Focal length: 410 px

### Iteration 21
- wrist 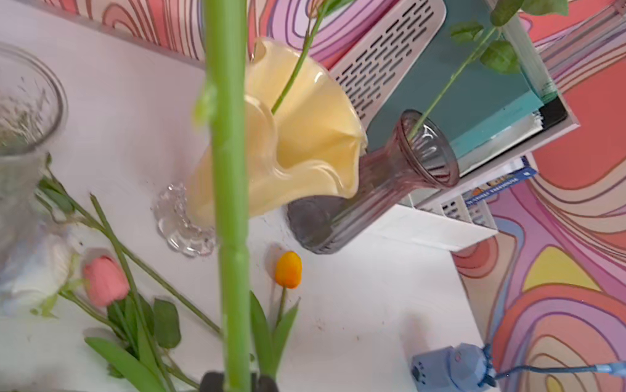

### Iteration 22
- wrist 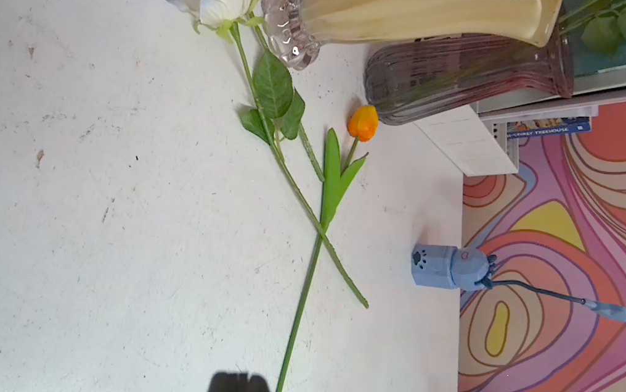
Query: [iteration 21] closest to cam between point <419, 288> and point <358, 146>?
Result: point <358, 146>
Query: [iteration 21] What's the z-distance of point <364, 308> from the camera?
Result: 0.638 m
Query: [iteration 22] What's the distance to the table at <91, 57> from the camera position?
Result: 0.256 m
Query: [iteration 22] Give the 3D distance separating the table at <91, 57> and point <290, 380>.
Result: 0.337 m
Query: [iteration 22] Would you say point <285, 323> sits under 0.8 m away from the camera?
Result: yes
